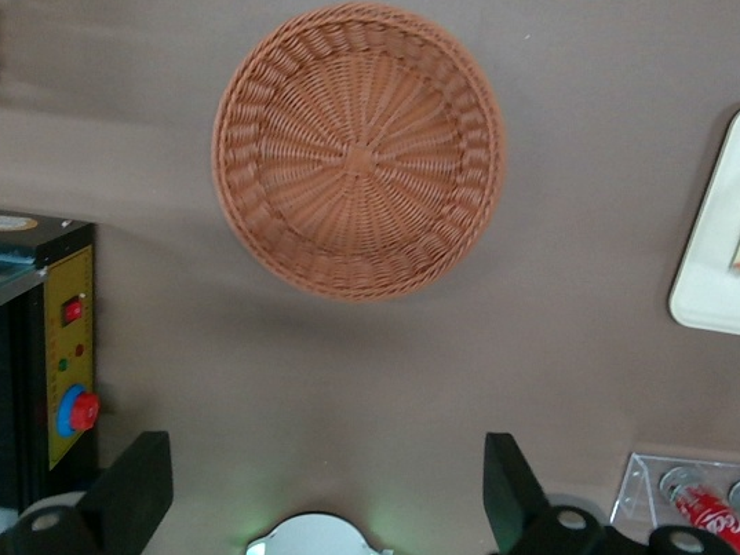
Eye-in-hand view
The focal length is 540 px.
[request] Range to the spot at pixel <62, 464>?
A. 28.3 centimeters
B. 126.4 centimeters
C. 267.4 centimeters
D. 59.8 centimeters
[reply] D
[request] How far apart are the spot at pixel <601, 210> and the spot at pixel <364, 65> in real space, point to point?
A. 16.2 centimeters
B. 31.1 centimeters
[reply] B
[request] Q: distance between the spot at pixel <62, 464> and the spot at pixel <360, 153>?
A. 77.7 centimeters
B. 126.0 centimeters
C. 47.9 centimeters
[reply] C
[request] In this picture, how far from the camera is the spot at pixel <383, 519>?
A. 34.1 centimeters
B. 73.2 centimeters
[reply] B
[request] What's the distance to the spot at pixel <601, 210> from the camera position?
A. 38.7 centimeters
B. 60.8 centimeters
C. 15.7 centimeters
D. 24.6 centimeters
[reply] B
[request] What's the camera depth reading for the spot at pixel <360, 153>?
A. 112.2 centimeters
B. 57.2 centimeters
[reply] B
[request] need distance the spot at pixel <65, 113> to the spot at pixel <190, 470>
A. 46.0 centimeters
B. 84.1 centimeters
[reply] A
